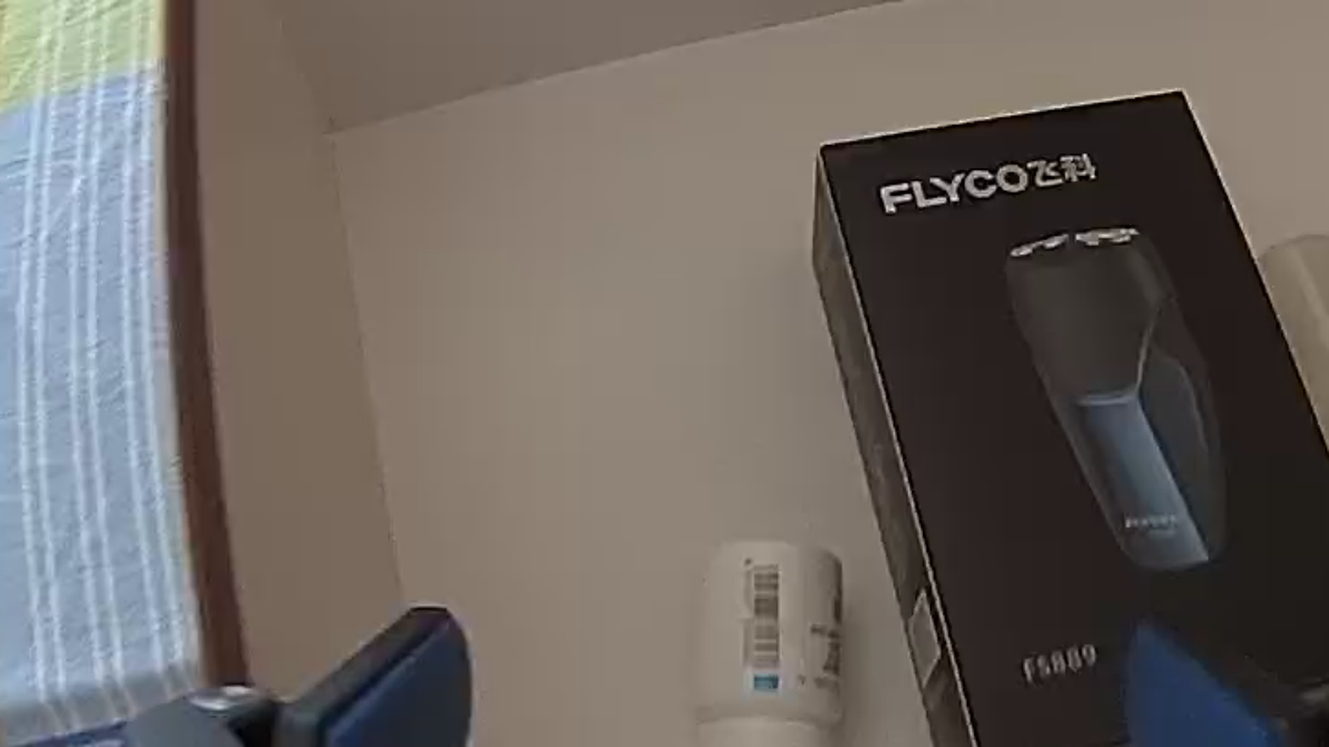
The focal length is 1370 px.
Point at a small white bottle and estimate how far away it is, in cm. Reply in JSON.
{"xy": [771, 636], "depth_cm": 23.9}
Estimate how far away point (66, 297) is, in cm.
30.1
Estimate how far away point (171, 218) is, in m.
0.175
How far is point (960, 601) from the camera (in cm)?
22.6
